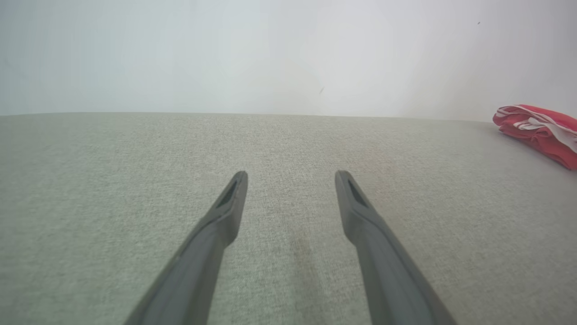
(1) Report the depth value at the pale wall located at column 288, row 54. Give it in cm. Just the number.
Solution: 45.9
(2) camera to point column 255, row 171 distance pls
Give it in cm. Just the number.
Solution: 20.0
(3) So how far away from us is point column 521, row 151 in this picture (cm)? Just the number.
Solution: 34.0
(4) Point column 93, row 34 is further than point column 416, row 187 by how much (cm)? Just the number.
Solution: 14.8
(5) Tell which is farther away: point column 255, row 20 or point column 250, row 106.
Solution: point column 250, row 106
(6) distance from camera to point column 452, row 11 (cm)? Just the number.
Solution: 49.1
